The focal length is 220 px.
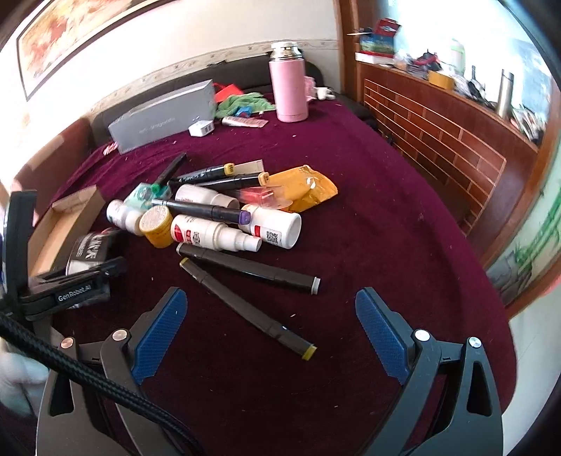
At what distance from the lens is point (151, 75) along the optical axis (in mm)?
1179

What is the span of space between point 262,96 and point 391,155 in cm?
44.4

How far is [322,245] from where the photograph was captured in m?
0.204

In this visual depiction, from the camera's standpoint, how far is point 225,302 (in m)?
0.168

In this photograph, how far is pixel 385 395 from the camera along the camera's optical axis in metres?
0.104

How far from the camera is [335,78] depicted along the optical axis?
136.9 centimetres

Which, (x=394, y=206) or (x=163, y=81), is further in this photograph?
(x=163, y=81)

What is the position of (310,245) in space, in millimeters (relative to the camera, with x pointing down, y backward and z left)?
(15, -205, -39)

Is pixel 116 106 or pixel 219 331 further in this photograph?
pixel 116 106

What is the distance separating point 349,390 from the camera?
0.113 metres

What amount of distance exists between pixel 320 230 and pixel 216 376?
0.546 ft

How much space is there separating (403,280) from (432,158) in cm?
80.1

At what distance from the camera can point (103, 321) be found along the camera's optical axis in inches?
6.60

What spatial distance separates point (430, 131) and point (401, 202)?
0.715 meters

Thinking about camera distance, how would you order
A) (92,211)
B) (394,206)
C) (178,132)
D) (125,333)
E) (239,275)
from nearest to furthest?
1. (125,333)
2. (239,275)
3. (394,206)
4. (92,211)
5. (178,132)

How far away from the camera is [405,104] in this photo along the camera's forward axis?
0.689 m

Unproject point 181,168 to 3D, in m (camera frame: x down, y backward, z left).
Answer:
(-0.110, -0.352, 0.157)

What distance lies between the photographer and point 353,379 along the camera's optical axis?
119 mm

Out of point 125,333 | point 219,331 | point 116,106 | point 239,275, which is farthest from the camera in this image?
point 116,106

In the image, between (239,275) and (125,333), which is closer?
(125,333)

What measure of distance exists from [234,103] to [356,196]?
445mm

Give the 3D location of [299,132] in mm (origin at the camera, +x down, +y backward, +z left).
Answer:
(-187, -381, -57)

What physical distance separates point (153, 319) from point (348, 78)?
170.9 centimetres
